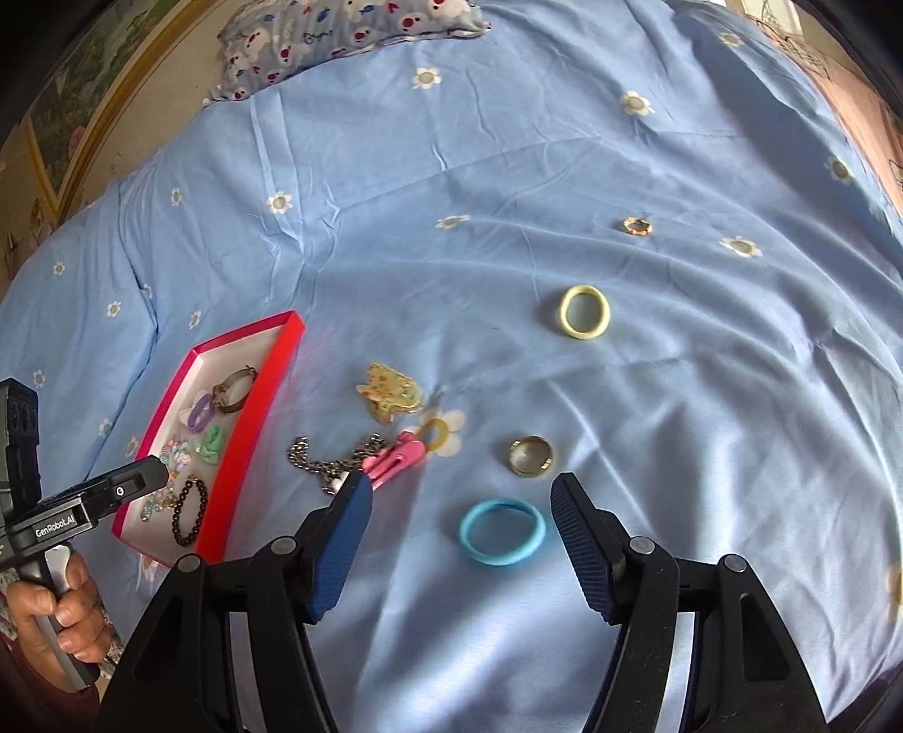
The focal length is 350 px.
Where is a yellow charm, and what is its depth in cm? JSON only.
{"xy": [390, 393], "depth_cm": 22.5}
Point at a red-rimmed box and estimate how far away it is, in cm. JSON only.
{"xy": [224, 357], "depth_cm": 38.6}
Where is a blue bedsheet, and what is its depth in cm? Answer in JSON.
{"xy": [732, 416], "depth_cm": 14.4}
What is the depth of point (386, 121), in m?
0.434
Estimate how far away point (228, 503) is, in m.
0.217
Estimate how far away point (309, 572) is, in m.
0.067
